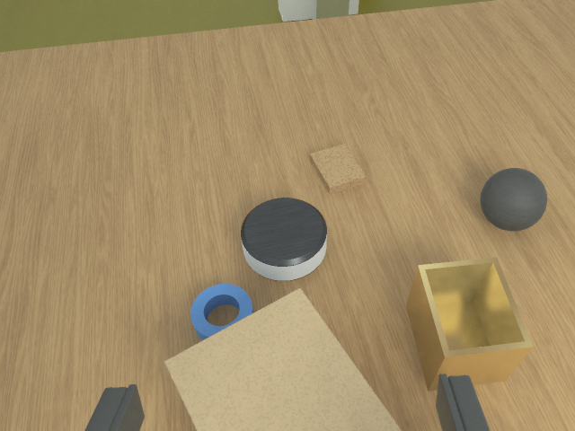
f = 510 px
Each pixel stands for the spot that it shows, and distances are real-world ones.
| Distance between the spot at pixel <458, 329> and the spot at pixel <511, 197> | 14.2cm |
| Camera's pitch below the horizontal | 51° |
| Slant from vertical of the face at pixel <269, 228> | 90° |
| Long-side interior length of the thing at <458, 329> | 7.3cm |
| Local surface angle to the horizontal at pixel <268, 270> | 90° |
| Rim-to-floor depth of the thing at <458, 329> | 6.6cm |
